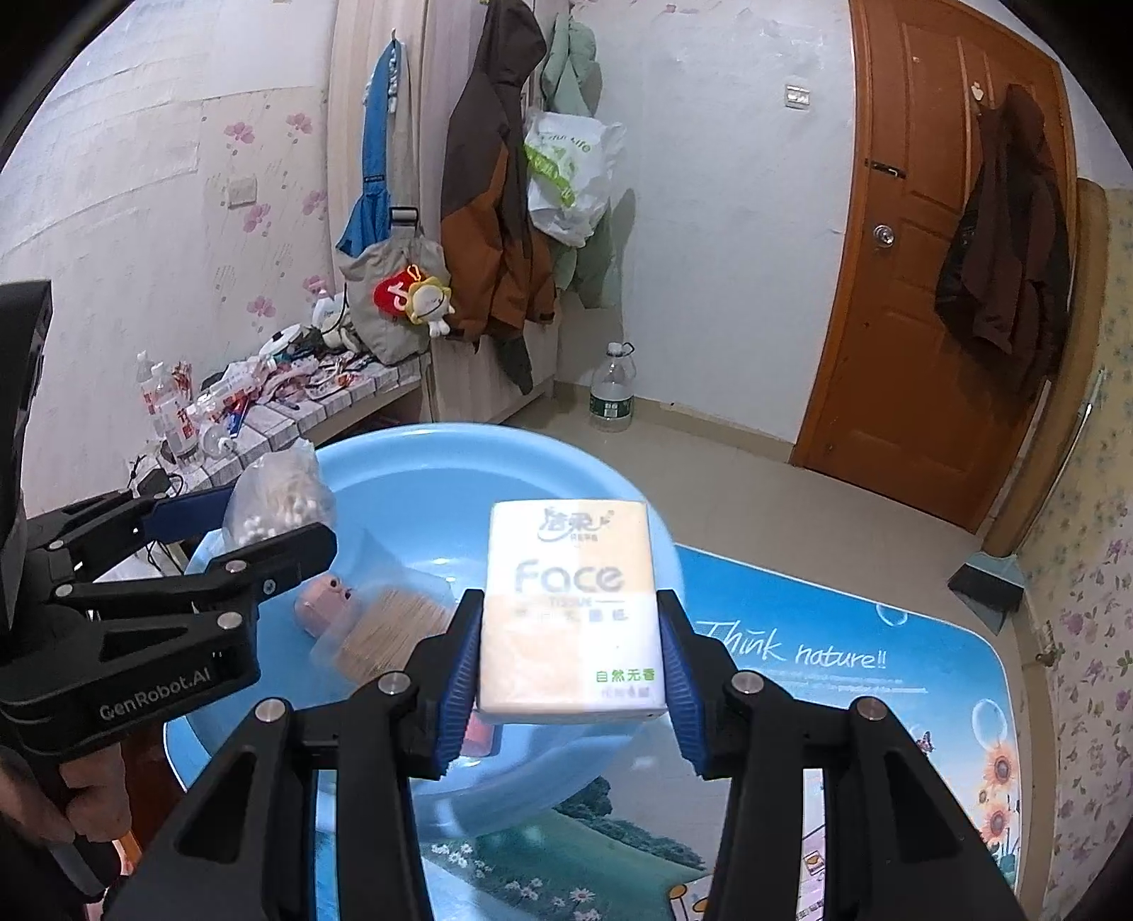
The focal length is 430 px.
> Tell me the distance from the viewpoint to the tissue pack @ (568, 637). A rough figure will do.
about 10 cm
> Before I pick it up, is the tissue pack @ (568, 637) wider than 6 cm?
nope
